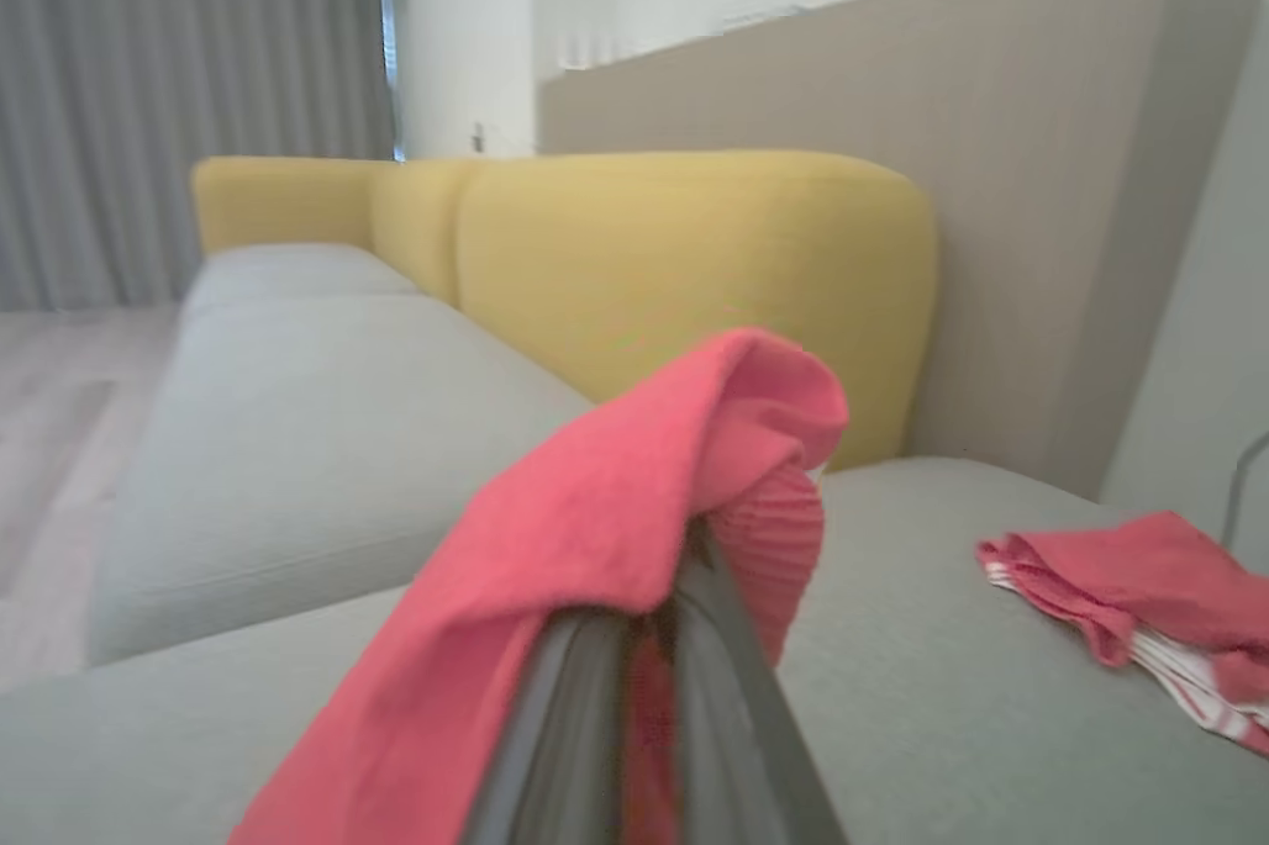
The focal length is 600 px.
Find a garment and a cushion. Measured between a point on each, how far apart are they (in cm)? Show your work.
Garment: pixel (1239, 637), depth ~ 33.4 cm
Cushion: pixel (351, 405), depth ~ 72.9 cm
Offset across the image ~ 72.0 cm
Depth offset = 72.9 - 33.4 = 39.5 cm
Total distance = sqrt(offset across the image**2 + depth offset**2) = sqrt(72.0**2 + 39.5**2) = 82.1 cm
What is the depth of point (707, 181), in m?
0.711
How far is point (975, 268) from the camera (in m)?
0.739
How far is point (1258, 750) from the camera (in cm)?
30.7
